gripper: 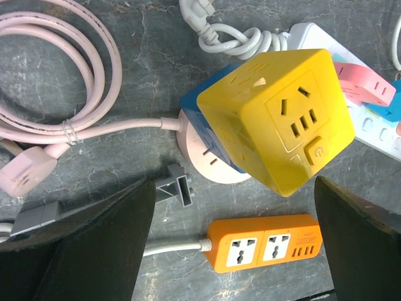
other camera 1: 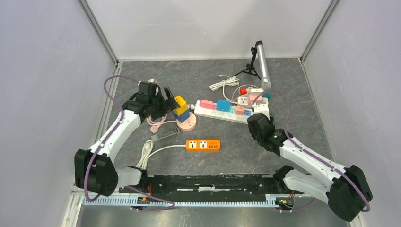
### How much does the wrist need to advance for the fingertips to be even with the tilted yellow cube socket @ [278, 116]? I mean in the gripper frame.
15 millimetres

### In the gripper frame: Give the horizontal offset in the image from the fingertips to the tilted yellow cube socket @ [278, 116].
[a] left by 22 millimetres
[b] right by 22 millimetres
[b]

